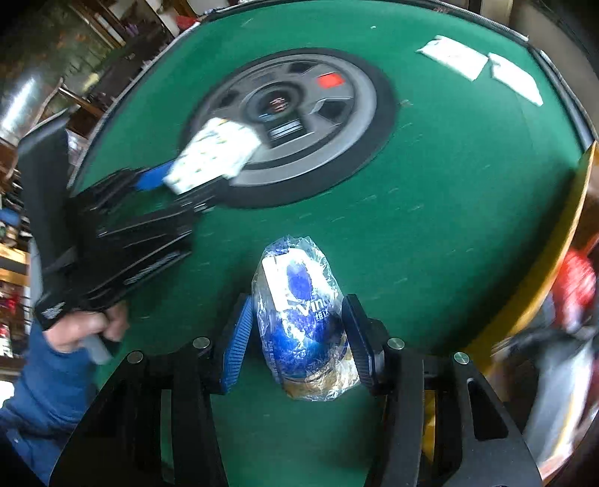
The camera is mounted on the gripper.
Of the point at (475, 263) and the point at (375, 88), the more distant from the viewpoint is the point at (375, 88).
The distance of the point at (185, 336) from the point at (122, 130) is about 0.403 metres.
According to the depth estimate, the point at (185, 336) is 0.160 metres from the camera.
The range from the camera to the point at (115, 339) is 0.148 metres.
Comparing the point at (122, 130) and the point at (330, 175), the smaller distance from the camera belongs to the point at (330, 175).
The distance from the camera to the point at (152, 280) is 0.183 metres.
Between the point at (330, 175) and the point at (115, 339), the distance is 0.234 metres.
